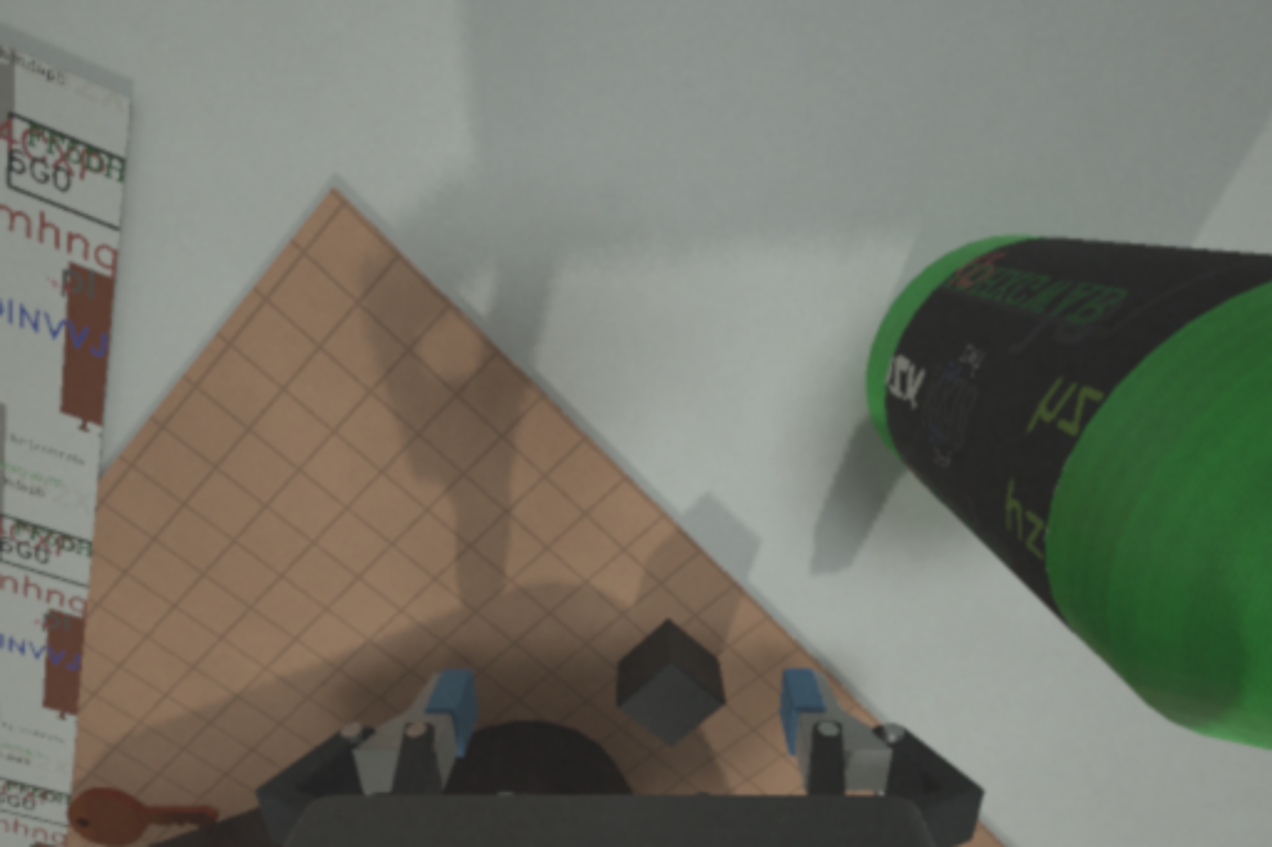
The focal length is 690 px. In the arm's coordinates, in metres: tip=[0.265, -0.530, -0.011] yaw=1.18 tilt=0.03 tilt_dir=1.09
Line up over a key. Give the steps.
Key: pixel (127, 815)
Going straight down, the gripper lands at: (628, 655)
Gap right in the picture ≈ -0.160 m
Gap up in the picture ≈ -0.055 m
Picture right, in the arm's axes = (cos(yaw), sin(yaw)) = (cos(1.18), sin(1.18)) = (0.381, 0.925)
Picture up, in the arm's axes = (-sin(yaw), cos(yaw)) = (-0.925, 0.381)
Move = gap right · picture right + gap up · picture up = -0.160 · (0.381, 0.925) + (-0.055) · (-0.925, 0.381) = (-0.010, -0.169) m
New position = tip + move = (0.265, -0.530) + (-0.010, -0.169) = (0.255, -0.699) m
Length of the move = √((-0.010)² + (-0.169)²) = 0.169 m
Already lined up (within 0.02 m)? 0.169 ≥ 0.02, so no
